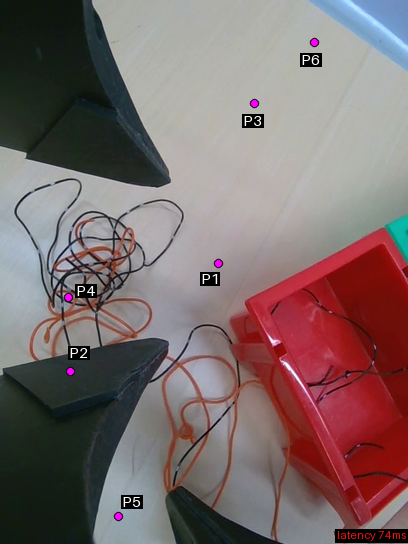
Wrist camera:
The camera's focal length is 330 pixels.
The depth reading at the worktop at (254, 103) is 33 cm.
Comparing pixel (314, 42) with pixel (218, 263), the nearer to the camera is pixel (218, 263).
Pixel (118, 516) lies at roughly 23 cm from the camera.
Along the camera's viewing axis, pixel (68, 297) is 25 cm out.
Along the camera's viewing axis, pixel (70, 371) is 10 cm out.
